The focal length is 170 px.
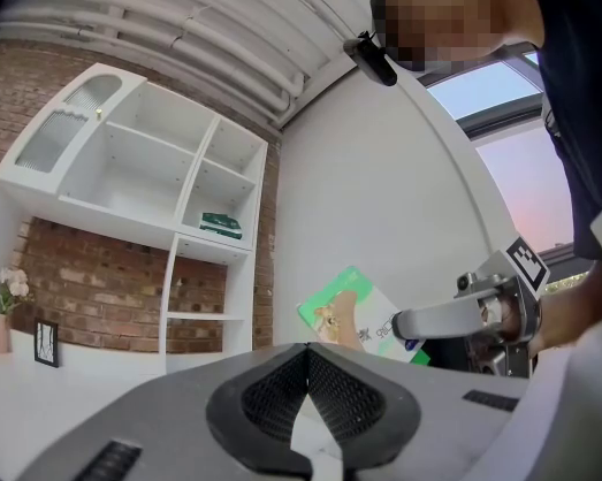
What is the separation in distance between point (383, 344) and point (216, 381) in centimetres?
14.8

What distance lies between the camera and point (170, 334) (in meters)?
0.62

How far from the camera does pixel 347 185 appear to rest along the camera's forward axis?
0.88 metres

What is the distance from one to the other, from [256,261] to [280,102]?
131.5cm

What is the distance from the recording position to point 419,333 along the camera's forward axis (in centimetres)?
12.2

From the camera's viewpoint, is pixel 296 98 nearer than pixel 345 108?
No

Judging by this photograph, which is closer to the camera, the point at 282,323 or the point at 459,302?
the point at 459,302

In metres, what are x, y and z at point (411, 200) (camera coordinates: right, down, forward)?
(0.436, -0.164, 0.613)

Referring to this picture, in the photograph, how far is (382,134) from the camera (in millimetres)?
796

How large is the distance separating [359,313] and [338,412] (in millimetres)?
96

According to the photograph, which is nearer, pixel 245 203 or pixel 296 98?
pixel 245 203

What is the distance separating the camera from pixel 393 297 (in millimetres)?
567

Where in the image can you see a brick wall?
(98, 287)

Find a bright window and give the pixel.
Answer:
(511,162)

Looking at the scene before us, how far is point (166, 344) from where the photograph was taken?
0.59 m

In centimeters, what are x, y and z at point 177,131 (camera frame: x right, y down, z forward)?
(-69.4, -62.5, 79.1)

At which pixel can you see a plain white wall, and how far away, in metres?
(385, 191), 0.710 metres

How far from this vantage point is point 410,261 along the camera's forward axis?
0.56 metres

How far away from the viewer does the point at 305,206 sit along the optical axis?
1.07m

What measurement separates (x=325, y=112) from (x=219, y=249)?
1342 millimetres
